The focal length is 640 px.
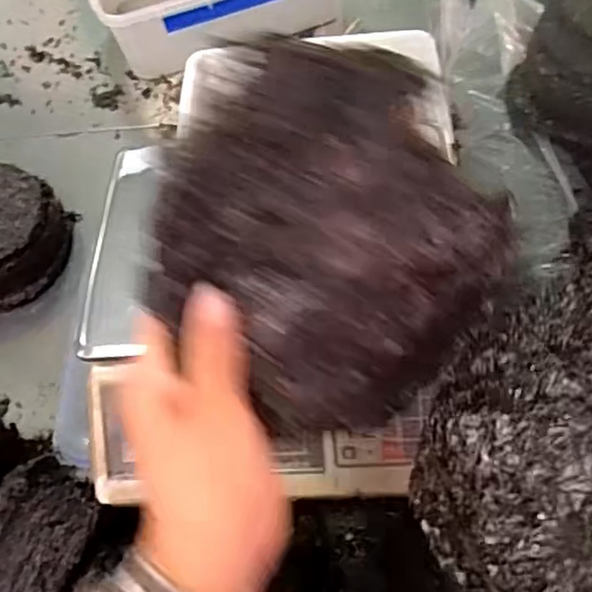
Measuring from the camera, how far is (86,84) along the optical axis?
1.08 metres

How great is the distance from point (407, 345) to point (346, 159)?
10.7 cm

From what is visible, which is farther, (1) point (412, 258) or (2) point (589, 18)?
(2) point (589, 18)

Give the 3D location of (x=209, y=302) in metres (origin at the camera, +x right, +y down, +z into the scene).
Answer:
(-0.041, 0.003, 0.306)

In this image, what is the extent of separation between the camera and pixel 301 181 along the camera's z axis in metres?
0.30

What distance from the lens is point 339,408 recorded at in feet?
1.09

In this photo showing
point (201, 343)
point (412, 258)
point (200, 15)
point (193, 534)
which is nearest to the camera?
point (193, 534)

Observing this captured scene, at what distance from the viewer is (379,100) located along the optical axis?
306mm

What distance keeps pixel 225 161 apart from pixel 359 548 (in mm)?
440

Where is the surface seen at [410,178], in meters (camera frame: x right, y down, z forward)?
(0.059, -0.060, 0.322)

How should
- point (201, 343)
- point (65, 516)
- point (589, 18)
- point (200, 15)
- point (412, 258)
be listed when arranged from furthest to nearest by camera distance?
point (200, 15), point (589, 18), point (65, 516), point (412, 258), point (201, 343)

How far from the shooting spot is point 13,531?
20.57 inches

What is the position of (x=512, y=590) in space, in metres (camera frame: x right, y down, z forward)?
(0.102, 0.138, 0.313)

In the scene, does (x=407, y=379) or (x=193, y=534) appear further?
(x=407, y=379)

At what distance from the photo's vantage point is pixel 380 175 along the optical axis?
31.6 cm

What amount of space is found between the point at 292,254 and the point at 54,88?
0.94 m

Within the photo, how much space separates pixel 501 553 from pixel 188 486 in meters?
0.16

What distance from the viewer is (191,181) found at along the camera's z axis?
28.0cm

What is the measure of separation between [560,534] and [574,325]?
10.2 centimetres

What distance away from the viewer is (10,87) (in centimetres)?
109.1

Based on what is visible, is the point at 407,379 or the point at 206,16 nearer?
the point at 407,379

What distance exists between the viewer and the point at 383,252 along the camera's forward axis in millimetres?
325

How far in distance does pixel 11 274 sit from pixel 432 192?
26.61 inches
